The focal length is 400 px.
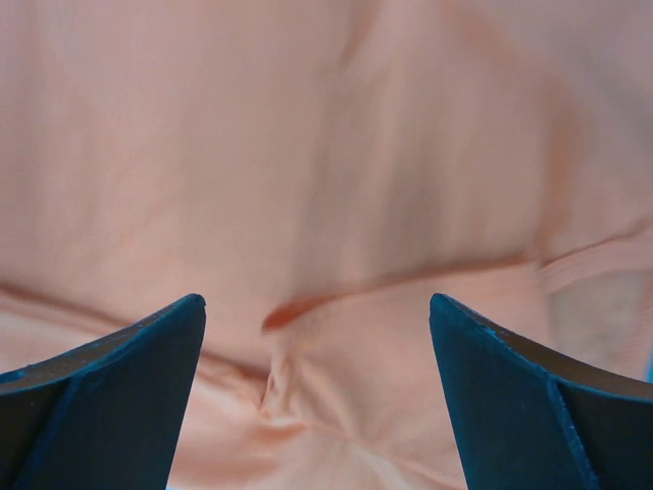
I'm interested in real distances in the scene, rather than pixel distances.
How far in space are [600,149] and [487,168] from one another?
5.2 centimetres

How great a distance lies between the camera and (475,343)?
0.347ft

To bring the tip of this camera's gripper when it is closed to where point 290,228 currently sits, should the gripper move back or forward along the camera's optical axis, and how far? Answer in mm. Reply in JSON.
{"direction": "forward", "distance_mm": 79}

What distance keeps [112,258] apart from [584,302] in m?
0.277

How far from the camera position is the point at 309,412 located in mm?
249

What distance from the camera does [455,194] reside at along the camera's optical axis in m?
0.206

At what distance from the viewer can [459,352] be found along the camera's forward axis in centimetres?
11.8

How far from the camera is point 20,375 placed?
7.6 centimetres

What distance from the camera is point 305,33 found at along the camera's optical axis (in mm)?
207

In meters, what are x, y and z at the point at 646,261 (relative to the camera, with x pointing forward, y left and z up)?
(0.195, -0.158, -0.007)

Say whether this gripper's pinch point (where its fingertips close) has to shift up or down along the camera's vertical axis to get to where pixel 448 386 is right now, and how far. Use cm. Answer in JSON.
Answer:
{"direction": "down", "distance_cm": 2.5}

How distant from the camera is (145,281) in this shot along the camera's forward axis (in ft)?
0.837

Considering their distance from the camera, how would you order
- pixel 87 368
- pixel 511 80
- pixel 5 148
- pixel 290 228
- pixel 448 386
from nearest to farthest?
pixel 87 368 → pixel 448 386 → pixel 511 80 → pixel 290 228 → pixel 5 148

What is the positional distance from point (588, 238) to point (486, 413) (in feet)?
0.467

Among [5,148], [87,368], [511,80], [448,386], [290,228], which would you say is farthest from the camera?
[5,148]

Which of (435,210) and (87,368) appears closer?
(87,368)

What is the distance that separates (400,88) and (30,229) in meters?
0.255

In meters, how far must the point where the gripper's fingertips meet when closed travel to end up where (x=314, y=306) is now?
0.087

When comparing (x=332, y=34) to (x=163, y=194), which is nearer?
(x=332, y=34)

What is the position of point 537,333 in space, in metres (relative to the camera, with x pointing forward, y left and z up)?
(0.212, -0.113, -0.045)

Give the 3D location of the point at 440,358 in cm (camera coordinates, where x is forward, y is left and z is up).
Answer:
(13.8, -4.0, -3.8)

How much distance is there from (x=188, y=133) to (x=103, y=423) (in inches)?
7.25

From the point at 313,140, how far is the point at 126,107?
115mm

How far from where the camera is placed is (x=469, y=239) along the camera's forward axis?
209mm

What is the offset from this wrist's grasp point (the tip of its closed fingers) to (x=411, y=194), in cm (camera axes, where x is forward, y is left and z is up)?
(6.1, -4.8, 4.8)

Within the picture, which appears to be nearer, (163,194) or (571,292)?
(571,292)

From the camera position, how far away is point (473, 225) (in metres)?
0.207
